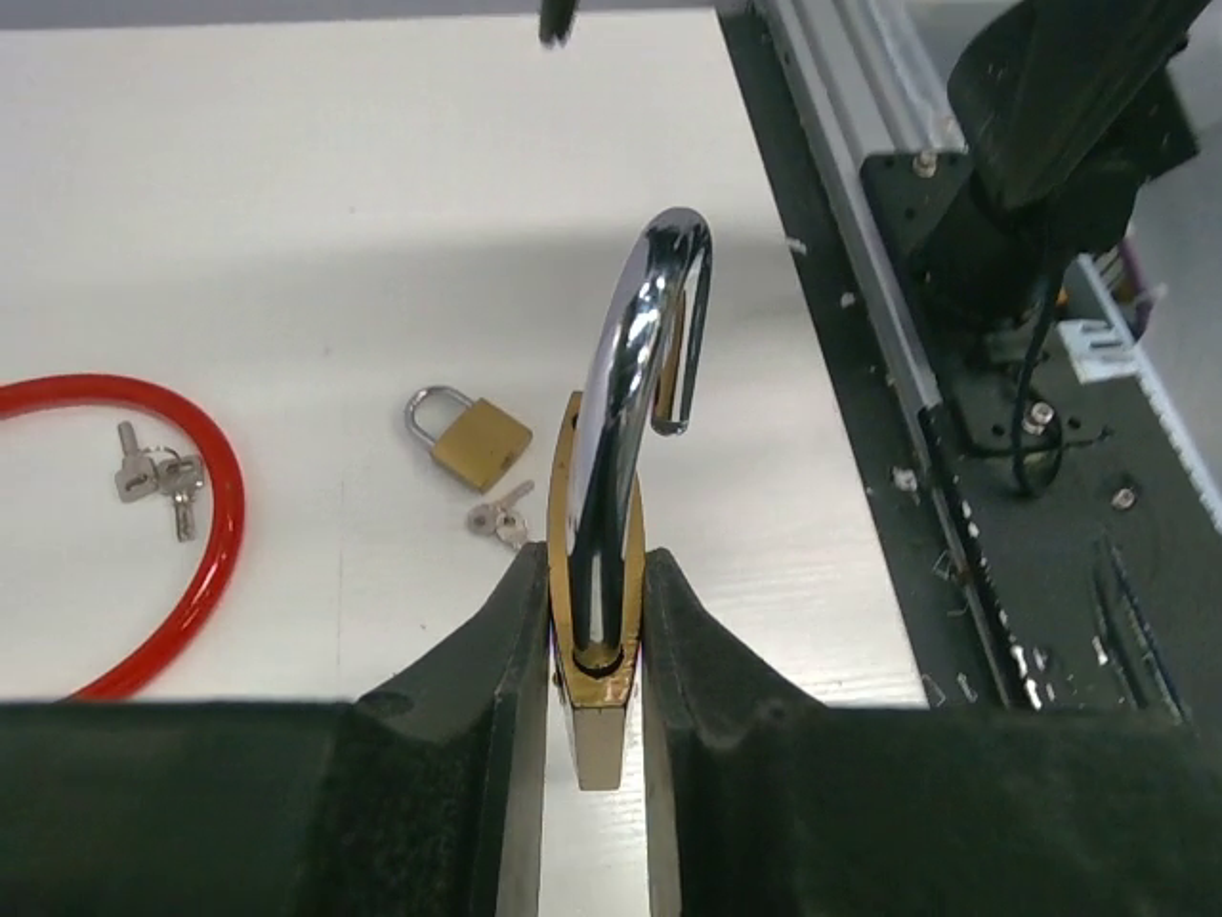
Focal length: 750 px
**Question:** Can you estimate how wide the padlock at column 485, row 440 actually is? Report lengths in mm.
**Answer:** approx. 35mm

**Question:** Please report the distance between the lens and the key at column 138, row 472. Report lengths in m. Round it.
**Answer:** approx. 0.33m

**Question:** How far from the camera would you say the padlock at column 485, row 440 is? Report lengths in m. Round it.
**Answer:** approx. 0.33m

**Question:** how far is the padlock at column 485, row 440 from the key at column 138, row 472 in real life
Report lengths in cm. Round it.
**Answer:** approx. 15cm

